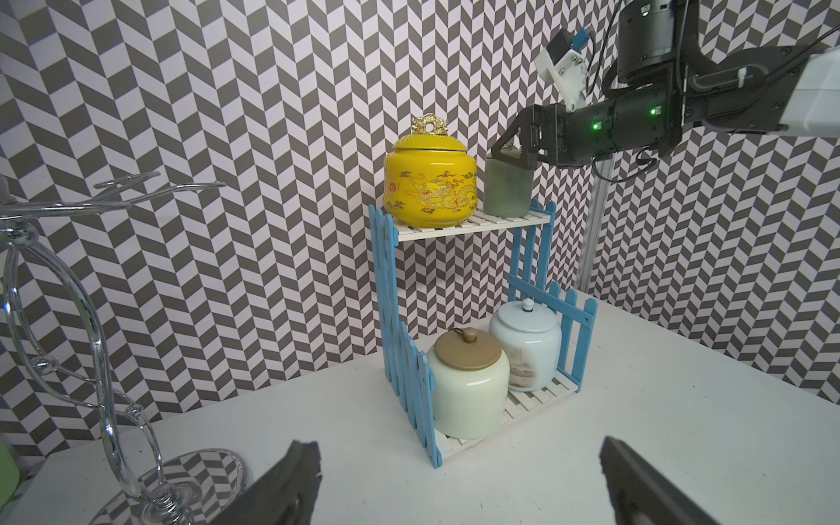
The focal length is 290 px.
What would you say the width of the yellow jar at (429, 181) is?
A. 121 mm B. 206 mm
A
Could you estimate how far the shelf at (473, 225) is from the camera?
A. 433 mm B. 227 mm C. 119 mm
A
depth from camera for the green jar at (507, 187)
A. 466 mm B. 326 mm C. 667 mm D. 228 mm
A
